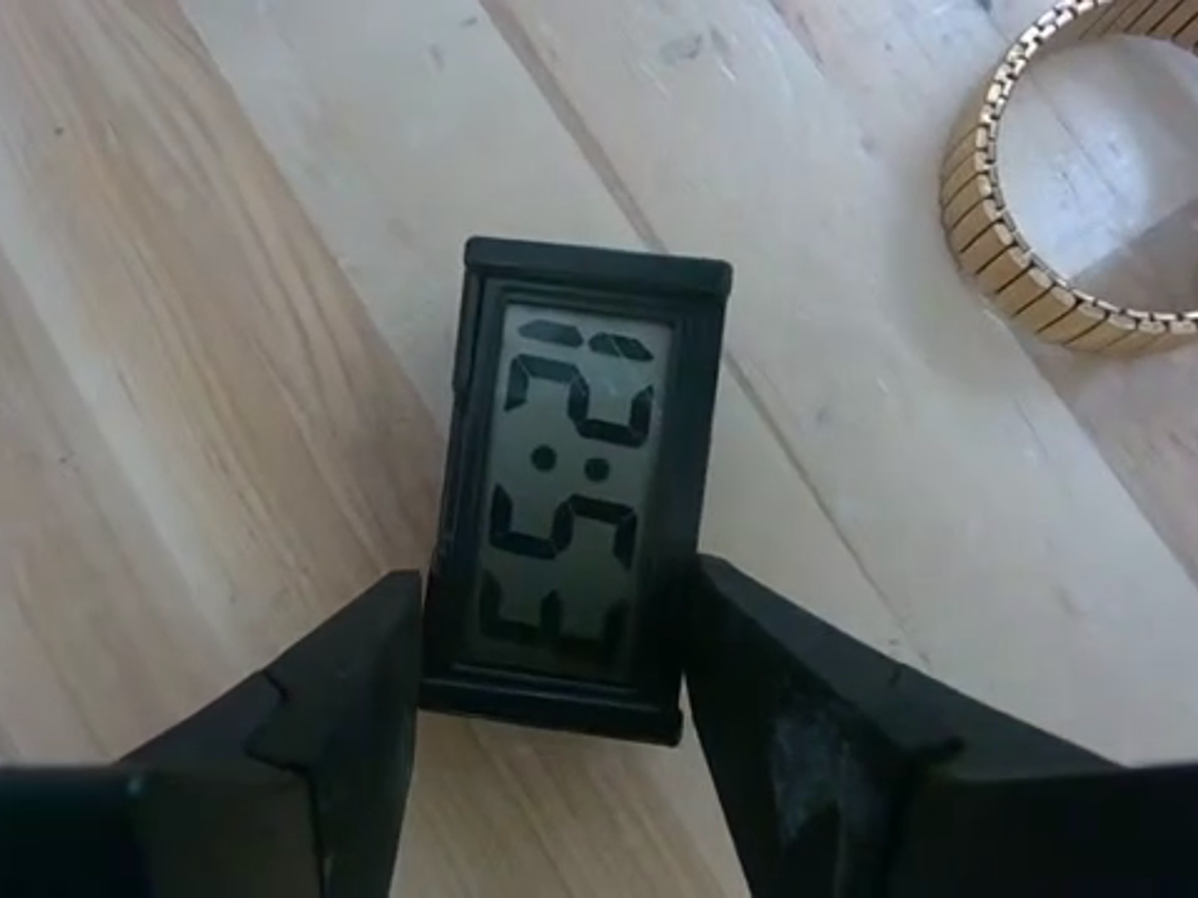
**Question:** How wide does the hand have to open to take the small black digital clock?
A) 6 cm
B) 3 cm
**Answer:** B)

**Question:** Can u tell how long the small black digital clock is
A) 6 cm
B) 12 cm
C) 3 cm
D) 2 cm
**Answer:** A)

